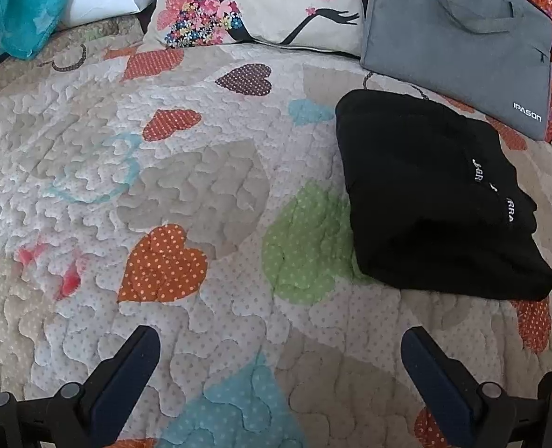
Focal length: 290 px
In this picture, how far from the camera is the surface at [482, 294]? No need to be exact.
I'd estimate 6 inches.
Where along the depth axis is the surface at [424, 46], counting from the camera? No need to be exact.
It's about 13 inches away.
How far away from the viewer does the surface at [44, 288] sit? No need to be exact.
The camera is 5 inches from the surface at [44, 288].
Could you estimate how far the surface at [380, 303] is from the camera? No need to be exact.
The depth is 6 inches.
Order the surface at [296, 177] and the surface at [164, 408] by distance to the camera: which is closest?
The nearer one is the surface at [164, 408].
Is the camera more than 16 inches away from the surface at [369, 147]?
No
